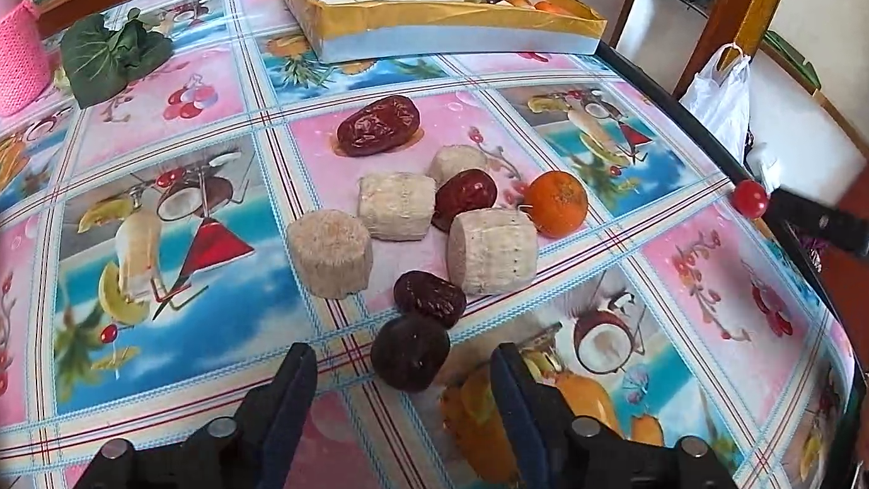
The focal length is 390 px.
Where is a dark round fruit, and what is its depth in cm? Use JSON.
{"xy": [411, 346], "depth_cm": 12.2}
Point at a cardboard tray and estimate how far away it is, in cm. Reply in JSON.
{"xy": [348, 31], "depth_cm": 23.2}
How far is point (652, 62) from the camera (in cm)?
104.1
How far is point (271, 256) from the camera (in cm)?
15.8
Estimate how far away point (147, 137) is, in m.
0.197
